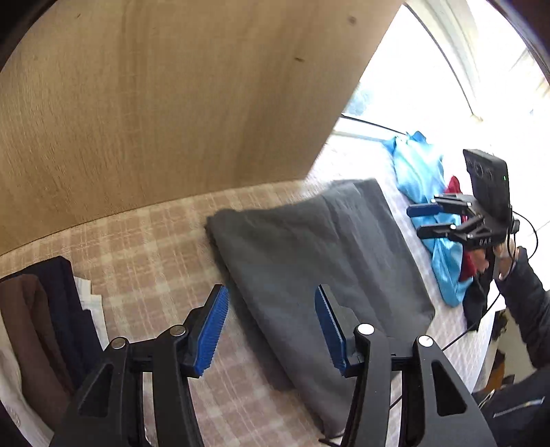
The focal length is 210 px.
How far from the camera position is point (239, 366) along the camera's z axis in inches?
6.73

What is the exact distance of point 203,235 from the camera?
8.50 inches

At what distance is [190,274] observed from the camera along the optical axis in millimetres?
195

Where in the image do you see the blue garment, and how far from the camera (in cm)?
(423, 192), 32.0 cm

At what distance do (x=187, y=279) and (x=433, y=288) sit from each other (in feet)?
1.317

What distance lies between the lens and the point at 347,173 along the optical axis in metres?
0.345

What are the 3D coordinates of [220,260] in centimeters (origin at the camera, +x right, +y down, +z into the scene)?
(-5.3, 2.7, 21.0)

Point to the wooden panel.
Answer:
(155, 102)

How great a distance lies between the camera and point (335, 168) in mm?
338

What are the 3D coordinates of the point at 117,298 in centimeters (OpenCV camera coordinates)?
(-14.9, 6.2, 15.6)

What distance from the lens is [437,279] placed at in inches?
11.93

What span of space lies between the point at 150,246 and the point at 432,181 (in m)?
0.485

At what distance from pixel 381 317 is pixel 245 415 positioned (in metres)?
0.197

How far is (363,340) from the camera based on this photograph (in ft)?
0.214

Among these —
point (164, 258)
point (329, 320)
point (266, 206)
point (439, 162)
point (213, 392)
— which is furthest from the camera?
point (439, 162)

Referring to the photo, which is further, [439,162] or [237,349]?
[439,162]

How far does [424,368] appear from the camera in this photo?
4.6cm

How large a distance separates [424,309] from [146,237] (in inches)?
15.52

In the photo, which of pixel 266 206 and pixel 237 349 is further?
pixel 266 206
